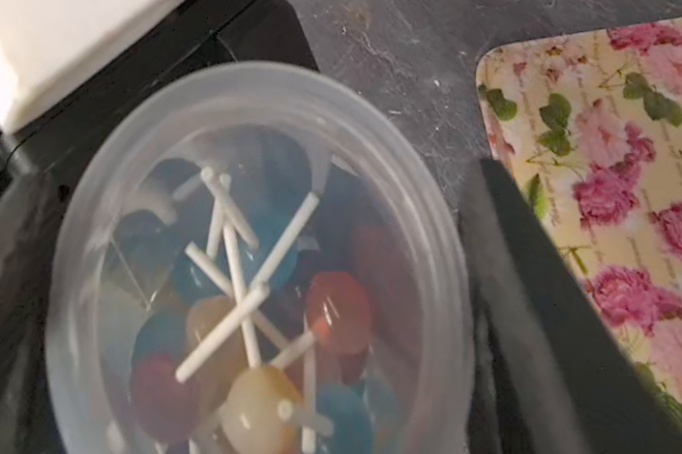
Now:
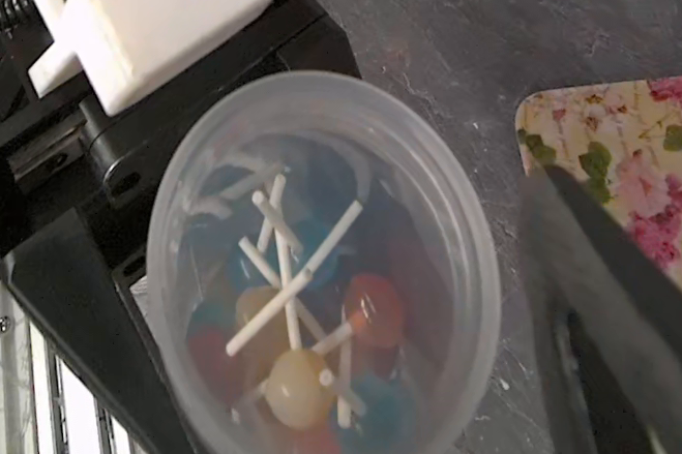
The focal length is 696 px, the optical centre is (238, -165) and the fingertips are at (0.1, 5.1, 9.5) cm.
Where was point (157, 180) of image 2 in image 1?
[61, 212]
